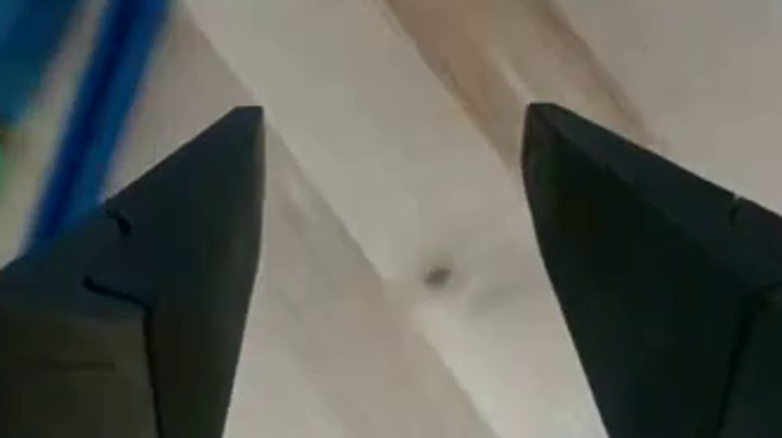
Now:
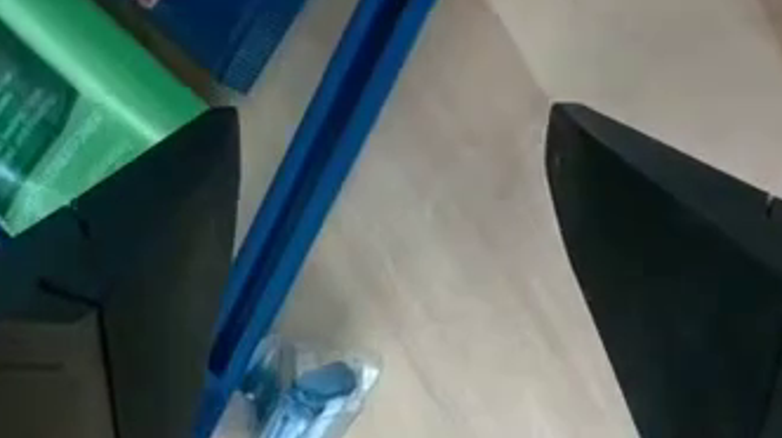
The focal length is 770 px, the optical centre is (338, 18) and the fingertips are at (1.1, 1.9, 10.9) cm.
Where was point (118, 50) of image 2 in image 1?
out of view
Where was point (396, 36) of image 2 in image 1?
[127, 63]
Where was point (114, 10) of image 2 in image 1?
out of view
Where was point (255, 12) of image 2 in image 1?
[20, 56]
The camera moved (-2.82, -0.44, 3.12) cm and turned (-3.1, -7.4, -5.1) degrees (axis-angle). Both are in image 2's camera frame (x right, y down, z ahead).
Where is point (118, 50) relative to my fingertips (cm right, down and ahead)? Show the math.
In image 1: out of view, so can't triangulate
Estimated depth: about 11.2 cm
Right of the camera = (x - centre x) * depth / focal length = (118 - 338) * 11.2 / 770 = -3.2 cm
Down from the camera = (y - centre y) * depth / focal length = (50 - 18) * 11.2 / 770 = 0.5 cm
Offset = (right, down, depth) - fingertips = (-3.2, 0.5, 11.2) - (1.1, 1.9, 10.9) = (-4.3, -1.4, 0.3) cm
If I closed now, would that point be between the fingertips? maybe
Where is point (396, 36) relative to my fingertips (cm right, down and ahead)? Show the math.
In image 1: (127, 63)
Lens distortion: small
Corrected for the turn = (127, 63) rotated by (3.1, 7.4, 5.1) degrees = (230, 7)
Shift in x = 230 - 396 = -166 px
Pixels from centre = 230 - 338 = -108 px
Depth = (focal length * move right - pixels from centre * move ahead) / shift = (770 * (-2.82) - (-108) * 3.12) / (-166) = (-2171.4 - (-336.96)) / (-166) = -1834.44 / (-166) = 11.1 cm
Right of the camera = (x - centre x) * depth / focal length = (396 - 338) * 11.1 / 770 = 0.8 cm
Down from the camera = (y - centre y) * depth / focal length = (36 - 18) * 11.1 / 770 = 0.3 cm
Offset = (right, down, depth) - fingertips = (0.8, 0.3, 11.1) - (1.1, 1.9, 10.9) = (-0.3, -1.6, 0.2) cm
If I closed now, would that point be between the fingertips? maybe
